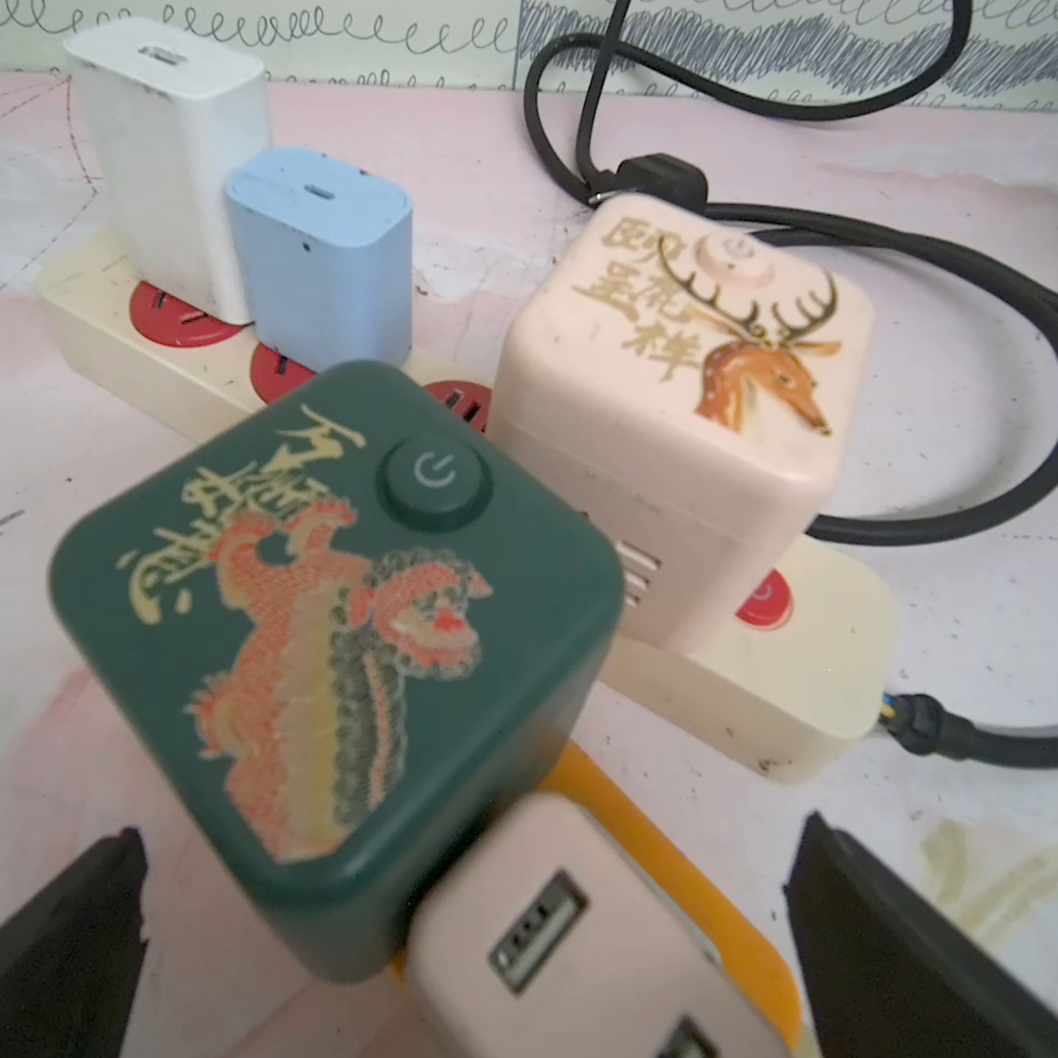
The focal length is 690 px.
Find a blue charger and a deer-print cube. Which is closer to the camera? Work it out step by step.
Blue charger: at (323, 262), depth ≈ 15.6 cm
Deer-print cube: at (681, 388), depth ≈ 10.6 cm
Comparison: 10.6 < 15.6
Closer: deer-print cube
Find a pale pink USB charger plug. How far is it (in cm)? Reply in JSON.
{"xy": [567, 960], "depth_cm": 7.4}
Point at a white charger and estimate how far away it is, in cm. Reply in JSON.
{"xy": [168, 154], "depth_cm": 16.2}
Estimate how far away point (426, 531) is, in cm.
8.7
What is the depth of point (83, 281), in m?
0.205
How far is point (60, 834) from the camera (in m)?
0.146
